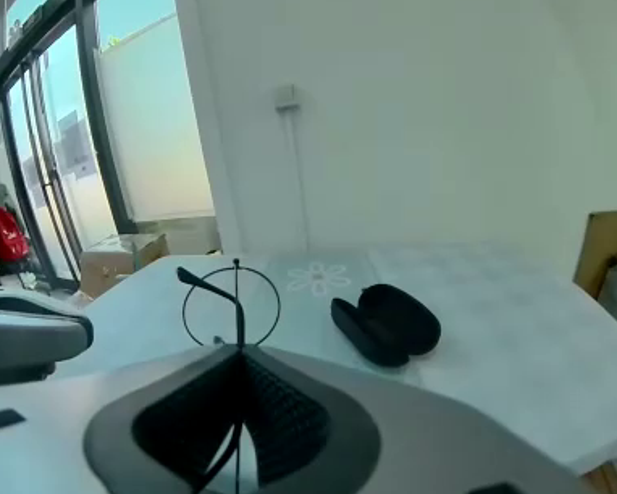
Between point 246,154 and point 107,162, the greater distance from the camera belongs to point 107,162.
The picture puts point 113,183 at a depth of 1293 mm.
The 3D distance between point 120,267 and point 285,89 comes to 1131 mm.
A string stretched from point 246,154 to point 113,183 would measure 1166 mm.
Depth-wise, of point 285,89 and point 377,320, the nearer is point 377,320.
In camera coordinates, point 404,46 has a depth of 674 mm.
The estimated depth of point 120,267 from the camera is 996 mm.
